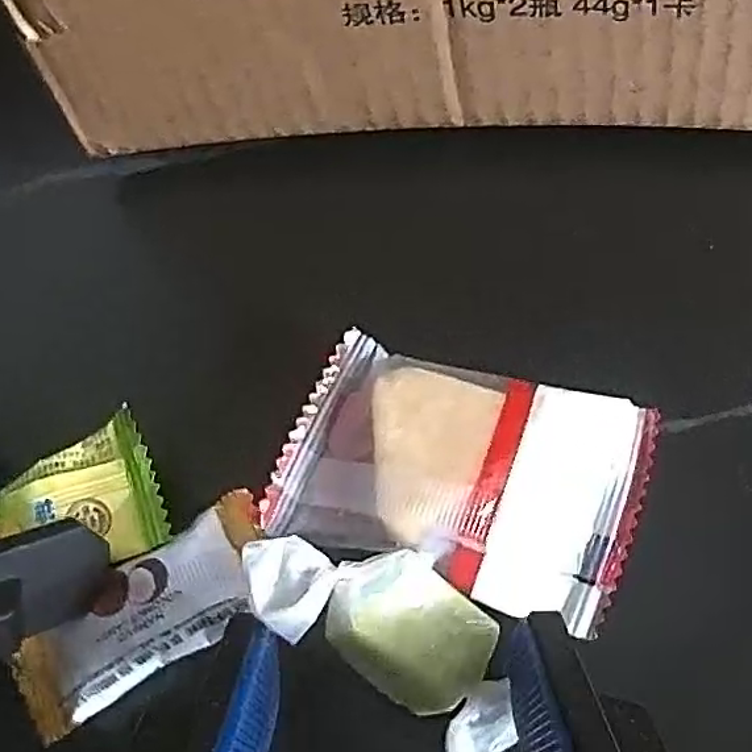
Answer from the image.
Input: What is the position of the pale green candy expressed in the camera frame? Axes: x right, y down, z forward. Answer in centimetres.
Output: 0.1, 3.2, 12.2
